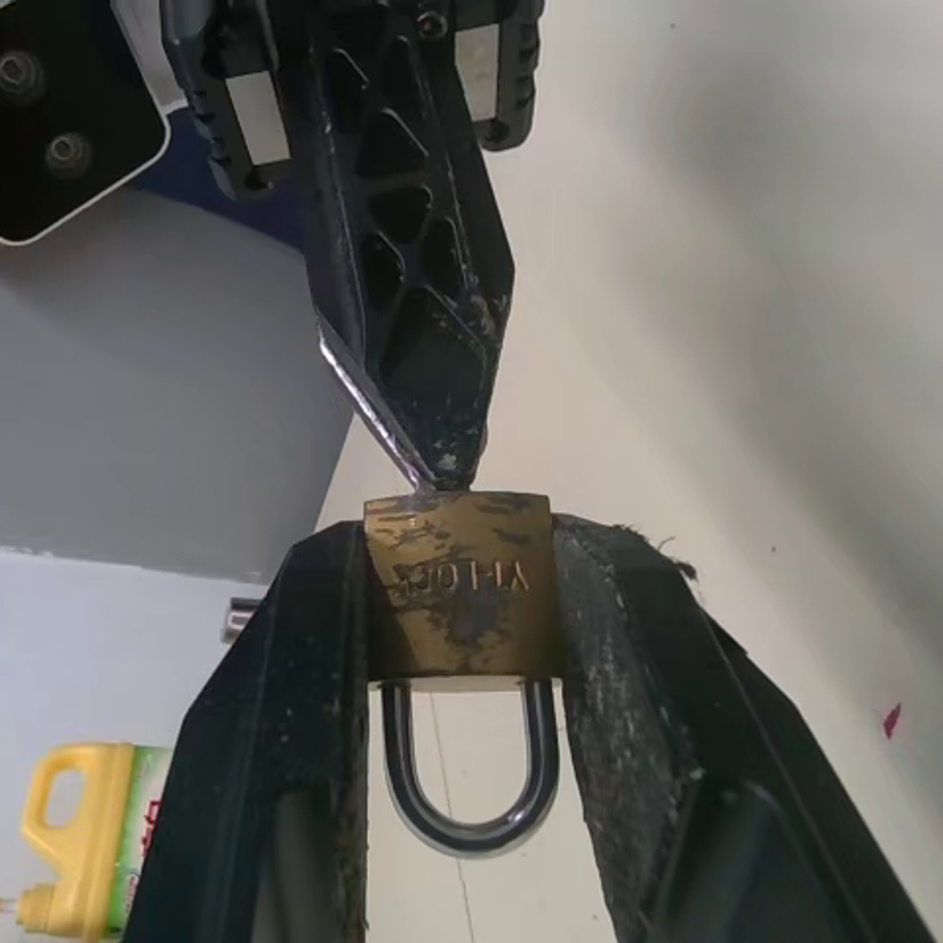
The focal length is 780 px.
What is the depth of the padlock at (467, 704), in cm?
9.9
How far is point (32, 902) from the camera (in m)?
0.53
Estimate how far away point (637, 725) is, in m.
0.07
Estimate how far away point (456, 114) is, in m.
0.11
